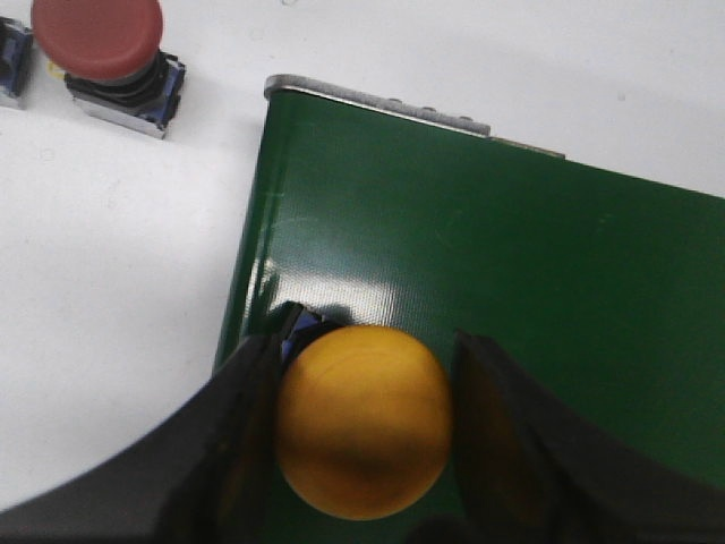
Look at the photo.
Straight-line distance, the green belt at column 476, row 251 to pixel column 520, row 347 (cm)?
3.8 centimetres
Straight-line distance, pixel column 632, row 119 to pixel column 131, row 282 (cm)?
26.2 centimetres
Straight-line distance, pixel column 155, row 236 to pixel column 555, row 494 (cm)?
20.5 centimetres
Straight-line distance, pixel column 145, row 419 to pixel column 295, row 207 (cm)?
12.0 centimetres
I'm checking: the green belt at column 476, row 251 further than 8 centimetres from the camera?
yes
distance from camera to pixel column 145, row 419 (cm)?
23.4 centimetres
